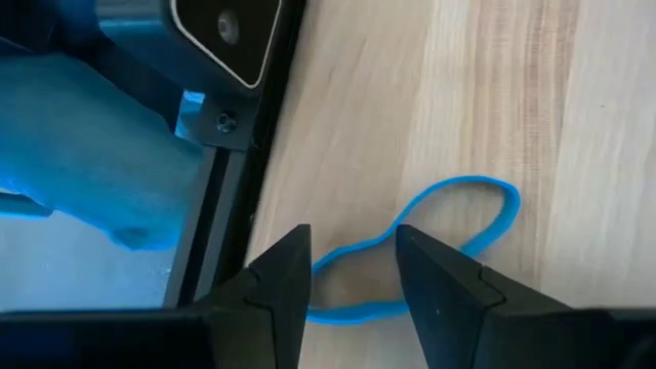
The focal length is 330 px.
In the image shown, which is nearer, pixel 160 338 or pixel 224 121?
pixel 160 338

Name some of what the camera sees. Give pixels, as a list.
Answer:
- strand [353, 247]

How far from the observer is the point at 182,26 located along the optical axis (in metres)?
0.08

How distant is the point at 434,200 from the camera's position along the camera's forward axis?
107mm

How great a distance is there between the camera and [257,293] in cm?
6.2

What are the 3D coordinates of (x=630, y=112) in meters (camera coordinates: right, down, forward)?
(0.090, -0.021, 0.098)

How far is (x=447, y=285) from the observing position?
72 mm

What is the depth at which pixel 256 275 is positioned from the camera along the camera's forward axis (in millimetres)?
69

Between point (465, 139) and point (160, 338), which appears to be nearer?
point (160, 338)

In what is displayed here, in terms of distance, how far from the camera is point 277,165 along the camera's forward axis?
0.12 metres

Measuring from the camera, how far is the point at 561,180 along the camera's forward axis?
99 millimetres

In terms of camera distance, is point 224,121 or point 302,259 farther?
point 224,121

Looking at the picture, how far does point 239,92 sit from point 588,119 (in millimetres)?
108

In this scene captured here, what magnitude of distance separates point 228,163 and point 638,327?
0.11 m

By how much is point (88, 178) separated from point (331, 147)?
0.315 feet

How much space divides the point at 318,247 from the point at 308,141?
3.8cm

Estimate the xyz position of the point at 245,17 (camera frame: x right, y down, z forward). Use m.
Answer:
(-0.024, -0.050, 0.100)

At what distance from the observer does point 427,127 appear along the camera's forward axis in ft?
0.37
